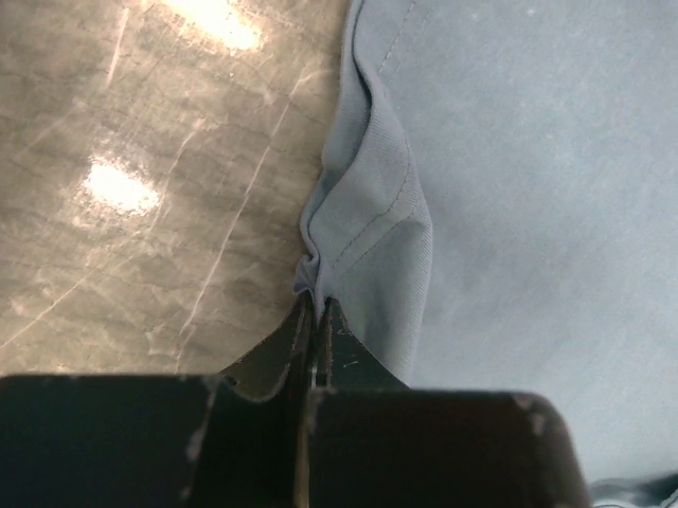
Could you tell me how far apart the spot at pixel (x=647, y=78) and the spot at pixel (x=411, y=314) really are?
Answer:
The vector from the spot at pixel (x=647, y=78) to the spot at pixel (x=411, y=314) has a length of 0.128 m.
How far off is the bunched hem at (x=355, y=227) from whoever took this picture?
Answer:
Looking through the camera, the bunched hem at (x=355, y=227) is about 0.148 m away.
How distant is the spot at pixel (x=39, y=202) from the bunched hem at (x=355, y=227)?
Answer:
From the bunched hem at (x=355, y=227) to the spot at pixel (x=39, y=202) it is 0.097 m.
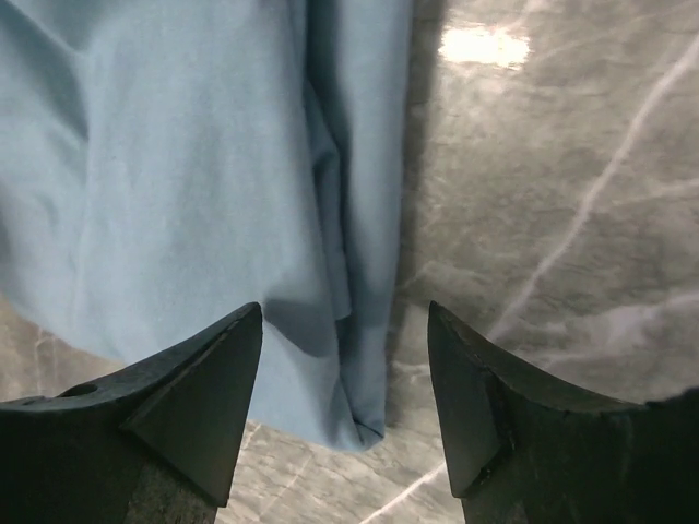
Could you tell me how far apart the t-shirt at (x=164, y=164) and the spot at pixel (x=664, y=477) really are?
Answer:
The vector from the t-shirt at (x=164, y=164) to the spot at pixel (x=664, y=477) has a length of 0.166 m.
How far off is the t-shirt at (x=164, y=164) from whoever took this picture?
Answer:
Looking through the camera, the t-shirt at (x=164, y=164) is about 0.159 m away.
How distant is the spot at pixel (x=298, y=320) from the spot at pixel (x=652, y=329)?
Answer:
From the spot at pixel (x=652, y=329) to the spot at pixel (x=298, y=320) it is 0.106 m.
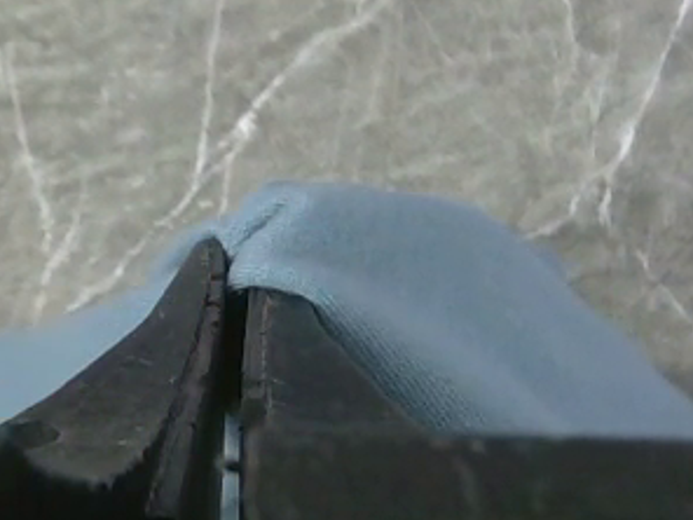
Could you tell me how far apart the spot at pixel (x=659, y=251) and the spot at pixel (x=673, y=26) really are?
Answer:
The vector from the spot at pixel (x=659, y=251) to the spot at pixel (x=673, y=26) has a length of 0.134 m.
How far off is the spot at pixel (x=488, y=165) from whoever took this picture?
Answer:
Looking through the camera, the spot at pixel (x=488, y=165) is about 0.520 m away.
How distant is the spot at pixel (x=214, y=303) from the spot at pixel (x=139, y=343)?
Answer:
From the spot at pixel (x=139, y=343) to the spot at pixel (x=214, y=303) it is 0.015 m.
